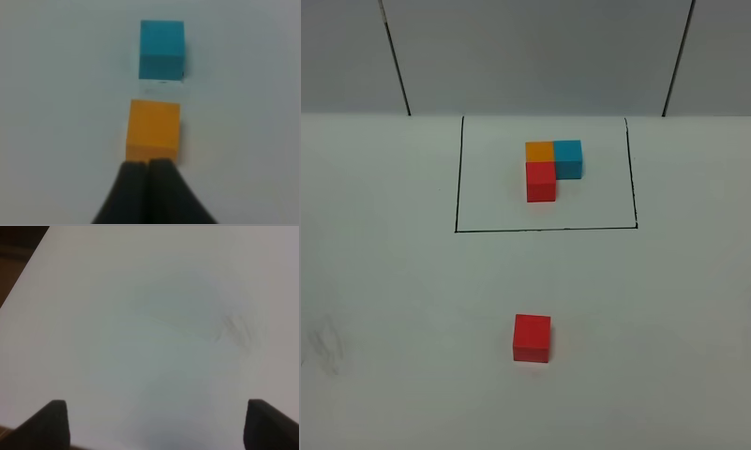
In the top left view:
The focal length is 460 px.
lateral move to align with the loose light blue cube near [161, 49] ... 36 millimeters right
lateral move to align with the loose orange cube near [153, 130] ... 24 millimeters right
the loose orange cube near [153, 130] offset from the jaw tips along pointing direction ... 214 millimeters
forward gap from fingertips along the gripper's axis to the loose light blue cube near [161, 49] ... 282 millimeters
